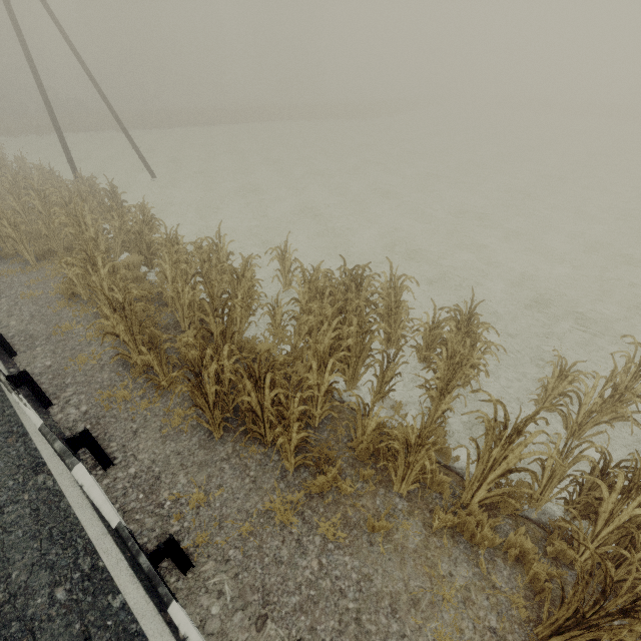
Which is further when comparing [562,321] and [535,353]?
[562,321]

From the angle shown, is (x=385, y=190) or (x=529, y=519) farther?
(x=385, y=190)

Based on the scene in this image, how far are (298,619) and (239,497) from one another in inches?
60.5

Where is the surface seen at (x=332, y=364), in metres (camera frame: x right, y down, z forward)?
(0.18, 0.66, 4.88)

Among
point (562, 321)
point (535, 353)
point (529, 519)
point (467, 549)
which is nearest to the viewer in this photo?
point (467, 549)

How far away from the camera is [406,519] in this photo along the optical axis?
423cm

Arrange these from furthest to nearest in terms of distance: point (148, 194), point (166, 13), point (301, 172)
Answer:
point (166, 13) → point (301, 172) → point (148, 194)

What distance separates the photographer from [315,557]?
389 centimetres

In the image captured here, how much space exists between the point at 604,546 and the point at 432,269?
845cm

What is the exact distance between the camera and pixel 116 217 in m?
10.2

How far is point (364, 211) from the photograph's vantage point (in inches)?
623

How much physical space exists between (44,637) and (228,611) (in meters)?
1.77

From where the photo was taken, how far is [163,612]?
3.39 m

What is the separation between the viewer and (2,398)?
5.59 m

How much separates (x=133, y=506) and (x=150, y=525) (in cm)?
40

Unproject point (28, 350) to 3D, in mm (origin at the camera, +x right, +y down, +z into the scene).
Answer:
(-6188, 626, 6793)

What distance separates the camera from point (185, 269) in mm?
7734

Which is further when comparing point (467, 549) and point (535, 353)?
point (535, 353)
